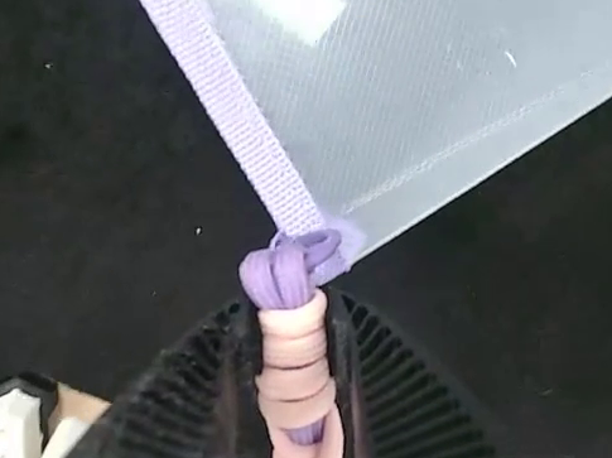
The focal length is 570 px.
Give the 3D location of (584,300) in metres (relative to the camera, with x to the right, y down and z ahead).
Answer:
(0.104, 0.027, 0.206)

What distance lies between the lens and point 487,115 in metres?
0.185

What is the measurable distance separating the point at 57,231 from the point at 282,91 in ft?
0.285

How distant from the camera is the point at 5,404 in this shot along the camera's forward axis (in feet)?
0.662

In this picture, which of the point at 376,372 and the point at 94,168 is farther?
the point at 94,168

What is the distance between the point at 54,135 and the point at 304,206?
0.091 meters

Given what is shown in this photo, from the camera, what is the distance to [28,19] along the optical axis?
0.176 meters

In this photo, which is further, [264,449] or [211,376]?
[264,449]

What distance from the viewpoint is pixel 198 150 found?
0.613ft

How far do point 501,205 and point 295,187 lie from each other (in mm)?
87

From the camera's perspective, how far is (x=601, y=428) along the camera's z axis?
0.222 meters

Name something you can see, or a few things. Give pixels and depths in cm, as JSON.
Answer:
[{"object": "pouch", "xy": [462, 66], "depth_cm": 18.1}]

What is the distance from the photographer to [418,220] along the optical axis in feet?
0.633

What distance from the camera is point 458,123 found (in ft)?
0.608

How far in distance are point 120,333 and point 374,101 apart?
4.65 inches

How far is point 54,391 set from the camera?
208mm

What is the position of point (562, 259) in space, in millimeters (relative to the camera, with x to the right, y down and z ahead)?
(93, 11, 201)
